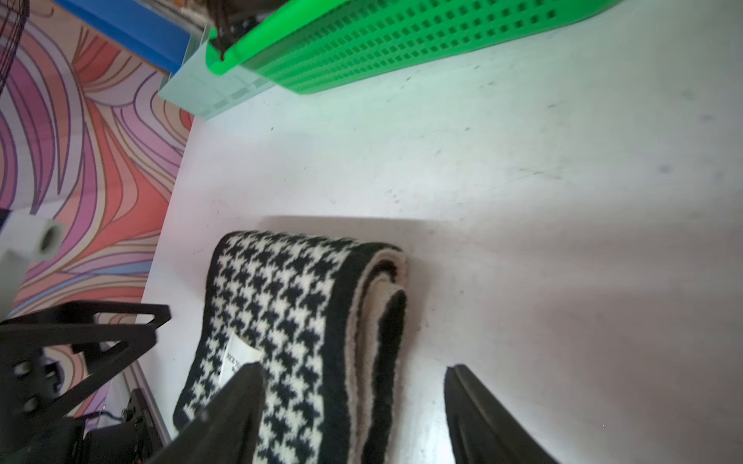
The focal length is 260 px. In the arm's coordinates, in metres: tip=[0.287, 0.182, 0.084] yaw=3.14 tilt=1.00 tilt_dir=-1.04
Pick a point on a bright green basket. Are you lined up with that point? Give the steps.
Bright green basket: at (323, 44)
Spot straight below the gripper: (441, 363)
Offset right in the picture: about -0.041 m
Offset up in the picture: about 0.203 m
Picture right, in the arm's axes = (cos(yaw), sin(yaw)) = (cos(3.14), sin(3.14)) = (-1.000, 0.002)
Picture up, in the arm's axes = (-sin(yaw), cos(yaw)) = (-0.002, -1.000)
Move = offset right * picture right + offset up * picture up = -0.041 * (-1.000, 0.002) + 0.203 * (-0.002, -1.000) = (0.041, -0.203) m
Goal = tip + move = (0.287, 0.182) + (0.041, -0.203) = (0.328, -0.021) m
Length of the move = sqrt(0.041^2 + (-0.203)^2) = 0.207 m
Lined up (within 0.02 m)? 0.207 >= 0.02, so no
